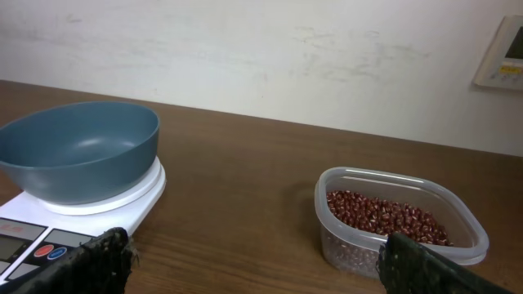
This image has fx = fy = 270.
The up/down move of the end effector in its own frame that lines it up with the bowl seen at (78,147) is 84 mm down.
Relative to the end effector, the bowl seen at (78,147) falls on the left.
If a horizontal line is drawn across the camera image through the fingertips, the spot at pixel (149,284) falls below it.
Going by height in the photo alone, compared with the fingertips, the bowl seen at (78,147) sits higher.
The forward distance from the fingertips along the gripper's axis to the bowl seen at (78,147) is 263 mm.
